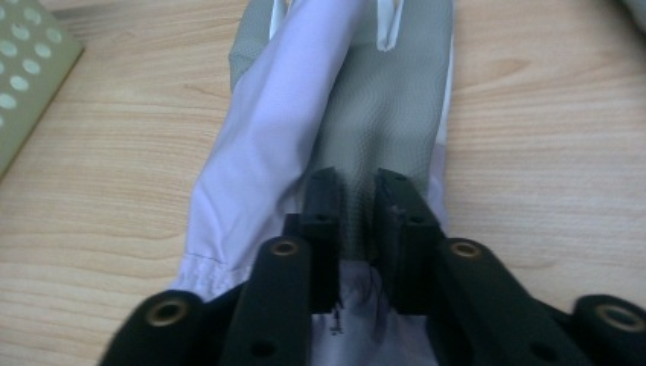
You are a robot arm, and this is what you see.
Give the depth of the pale green perforated basket @ (x=23, y=84) relative to the camera.
Answer: 22.1 centimetres
Give the depth of point (x=34, y=173) relative to the camera.
Answer: 20.8 centimetres
Give the depth of point (x=552, y=226) relative to the camera.
Answer: 12.1 centimetres
Give the depth of point (x=640, y=176) relative to the camera.
Answer: 12.2 centimetres
Give the depth of point (x=601, y=267) relative to the camera.
Answer: 11.2 centimetres
Give the depth of point (x=281, y=203) relative to the camera.
Answer: 9.6 centimetres
At what distance from the camera does point (x=559, y=90) appear?
Answer: 14.4 centimetres
